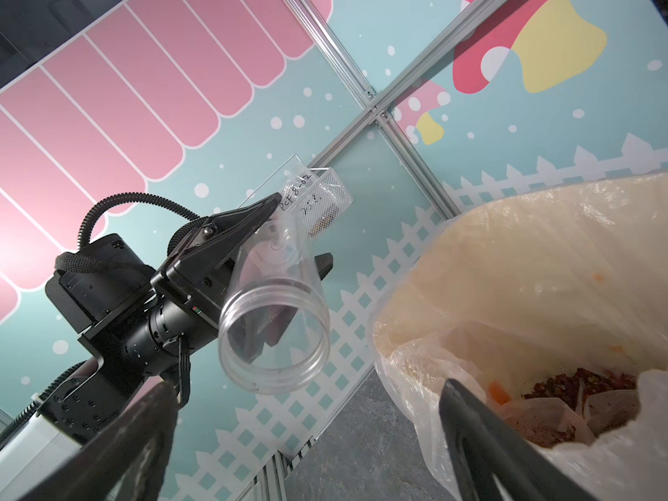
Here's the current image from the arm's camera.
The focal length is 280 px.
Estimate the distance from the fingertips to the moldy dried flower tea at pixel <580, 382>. roughly 0.403 meters
